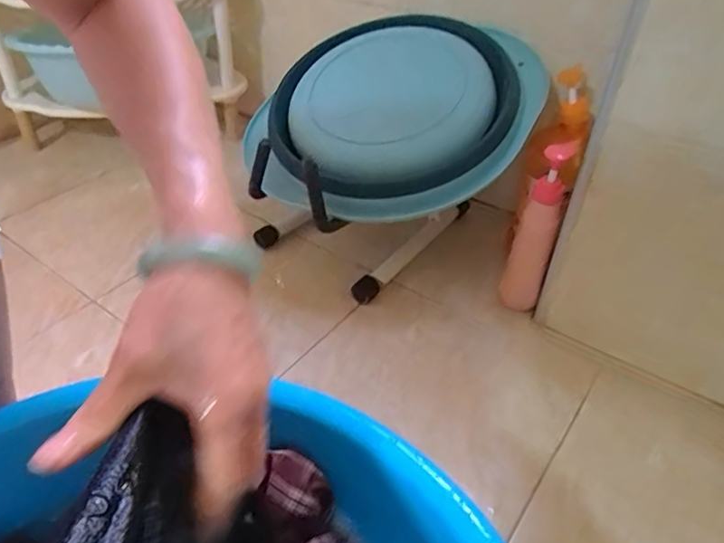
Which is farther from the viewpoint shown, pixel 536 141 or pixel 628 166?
pixel 536 141

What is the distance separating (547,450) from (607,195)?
294 mm

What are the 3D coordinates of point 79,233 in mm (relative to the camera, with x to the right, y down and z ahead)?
(-458, -61, 869)

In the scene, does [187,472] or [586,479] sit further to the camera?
[586,479]

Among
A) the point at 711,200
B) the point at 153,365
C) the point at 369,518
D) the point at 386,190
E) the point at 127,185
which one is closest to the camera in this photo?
the point at 153,365

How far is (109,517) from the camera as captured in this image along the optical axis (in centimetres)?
20.8

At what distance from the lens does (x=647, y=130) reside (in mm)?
573

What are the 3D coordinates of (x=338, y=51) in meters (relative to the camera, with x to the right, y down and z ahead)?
(-0.035, -0.318, 0.797)

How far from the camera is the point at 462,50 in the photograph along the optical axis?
77.2 centimetres

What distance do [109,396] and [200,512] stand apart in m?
0.068

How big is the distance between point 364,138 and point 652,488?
500mm

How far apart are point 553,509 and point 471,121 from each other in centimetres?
44.6

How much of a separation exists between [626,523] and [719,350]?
25.9 cm

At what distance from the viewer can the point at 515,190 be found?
3.041 feet

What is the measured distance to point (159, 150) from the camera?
11.82 inches

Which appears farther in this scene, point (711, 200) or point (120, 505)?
point (711, 200)

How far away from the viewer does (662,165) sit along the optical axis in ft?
1.935

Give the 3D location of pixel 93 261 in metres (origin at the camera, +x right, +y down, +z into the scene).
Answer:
(-0.421, -0.017, 0.845)

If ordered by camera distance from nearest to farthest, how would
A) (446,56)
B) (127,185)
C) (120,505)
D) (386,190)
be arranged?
(120,505) < (386,190) < (446,56) < (127,185)

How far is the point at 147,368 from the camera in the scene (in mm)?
255

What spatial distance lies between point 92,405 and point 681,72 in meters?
0.751

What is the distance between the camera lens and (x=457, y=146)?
2.284 ft

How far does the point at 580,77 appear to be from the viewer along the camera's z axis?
75.5 cm
